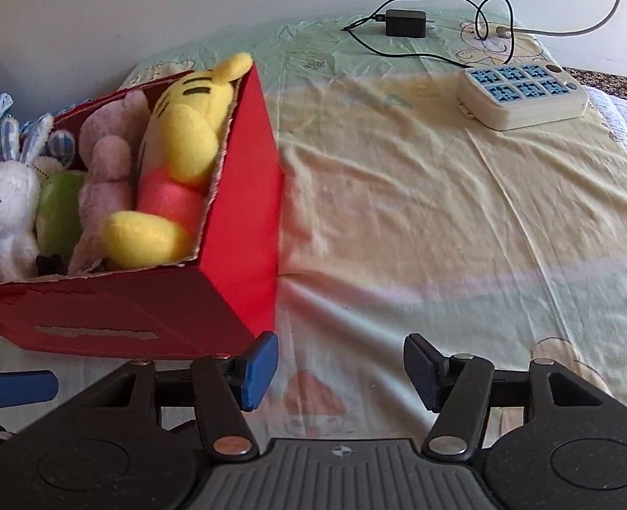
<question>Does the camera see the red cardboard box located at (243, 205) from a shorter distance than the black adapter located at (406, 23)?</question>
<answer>yes</answer>
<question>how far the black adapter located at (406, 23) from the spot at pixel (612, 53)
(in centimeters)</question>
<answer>59.6 cm</answer>
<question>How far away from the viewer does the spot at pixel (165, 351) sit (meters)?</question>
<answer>0.252 m</answer>
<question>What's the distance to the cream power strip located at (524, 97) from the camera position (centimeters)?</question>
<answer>33.9 cm</answer>
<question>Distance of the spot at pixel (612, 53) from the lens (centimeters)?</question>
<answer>56.8 cm</answer>
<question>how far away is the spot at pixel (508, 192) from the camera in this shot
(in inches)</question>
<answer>12.3 in</answer>
